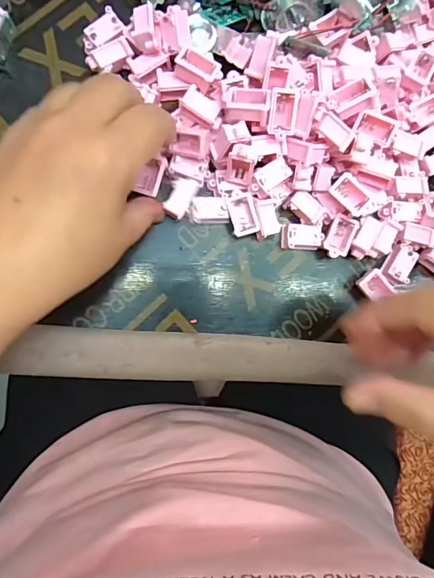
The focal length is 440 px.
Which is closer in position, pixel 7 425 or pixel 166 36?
pixel 166 36

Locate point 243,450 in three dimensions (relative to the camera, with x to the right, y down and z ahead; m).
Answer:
(0.020, 0.125, 0.341)

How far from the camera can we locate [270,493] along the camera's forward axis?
0.996ft

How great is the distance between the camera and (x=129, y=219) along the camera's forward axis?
0.25 m

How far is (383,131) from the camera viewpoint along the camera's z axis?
11.62 inches

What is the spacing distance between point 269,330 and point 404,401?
11.3 cm

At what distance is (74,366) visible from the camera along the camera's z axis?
11.24 inches

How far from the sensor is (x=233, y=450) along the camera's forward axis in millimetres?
341

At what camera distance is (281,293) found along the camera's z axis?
316 mm

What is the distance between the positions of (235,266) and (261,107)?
10.6 centimetres

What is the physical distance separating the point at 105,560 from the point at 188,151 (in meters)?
0.25

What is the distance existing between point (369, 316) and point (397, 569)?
12.1 cm

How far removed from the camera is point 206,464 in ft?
1.07

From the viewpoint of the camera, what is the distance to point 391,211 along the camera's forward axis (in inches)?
12.60

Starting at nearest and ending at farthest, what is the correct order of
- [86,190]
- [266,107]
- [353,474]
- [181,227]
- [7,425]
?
[86,190] < [266,107] < [181,227] < [353,474] < [7,425]

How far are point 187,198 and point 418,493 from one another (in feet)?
1.84

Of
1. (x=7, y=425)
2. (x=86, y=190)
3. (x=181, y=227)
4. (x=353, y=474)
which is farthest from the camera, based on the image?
(x=7, y=425)

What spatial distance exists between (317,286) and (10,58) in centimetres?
26.2

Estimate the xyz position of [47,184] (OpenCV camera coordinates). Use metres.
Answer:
(-0.079, -0.048, 0.205)

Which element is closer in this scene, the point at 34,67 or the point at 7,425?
the point at 34,67

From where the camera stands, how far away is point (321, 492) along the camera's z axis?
12.69 inches

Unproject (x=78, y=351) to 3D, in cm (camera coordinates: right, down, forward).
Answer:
(-9.0, 4.1, 28.7)
